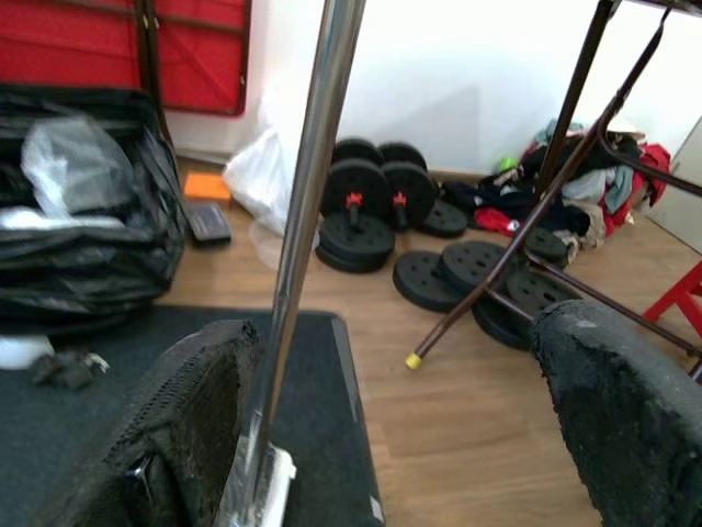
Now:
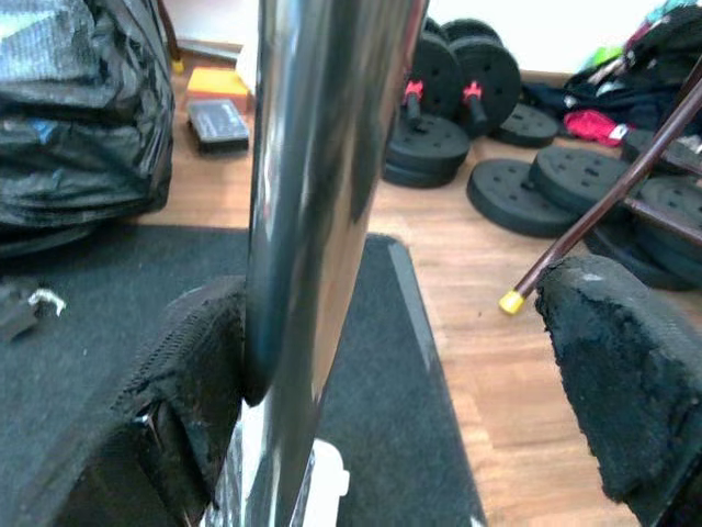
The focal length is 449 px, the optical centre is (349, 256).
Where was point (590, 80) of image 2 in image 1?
[495, 183]
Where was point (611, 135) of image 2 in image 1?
[508, 227]
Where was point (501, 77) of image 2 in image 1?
[420, 190]
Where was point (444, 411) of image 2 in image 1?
[361, 434]
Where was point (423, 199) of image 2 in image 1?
[360, 282]
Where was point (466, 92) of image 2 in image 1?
[395, 200]
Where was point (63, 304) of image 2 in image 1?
[107, 364]
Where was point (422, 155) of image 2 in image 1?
[359, 250]
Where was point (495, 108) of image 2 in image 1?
[416, 211]
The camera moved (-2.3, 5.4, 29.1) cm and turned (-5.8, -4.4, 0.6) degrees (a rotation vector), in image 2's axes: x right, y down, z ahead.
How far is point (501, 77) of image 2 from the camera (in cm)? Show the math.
Same point in image 1: (420, 190)
Lens distortion: small
Without the rotation = (420, 190) rotated by (5.8, 4.4, -0.6) degrees = (457, 140)
Parallax in y = 140 - 77 = 63 px
Pixels from centre = 140 - 256 = -116 px
Depth = (focal length · move down - pixels from centre · move ahead) / parallax = (449 · 5.4 - (-116) · 29.1) / 63 = (2424.6 - (-3375.6)) / 63 = 5800.2 / 63 = 92.1 cm
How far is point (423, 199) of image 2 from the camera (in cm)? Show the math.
Same point in image 1: (360, 282)
Lens distortion: small
Without the rotation = (360, 282) rotated by (5.8, 4.4, -0.6) degrees = (395, 236)
Parallax in y = 236 - 199 = 37 px
Pixels from centre = 236 - 256 = -20 px
Depth = (focal length · move down - pixels from centre · move ahead) / parallax = (449 · 5.4 - (-20) · 29.1) / 37 = (2424.6 - (-582)) / 37 = 3006.6 / 37 = 81.3 cm
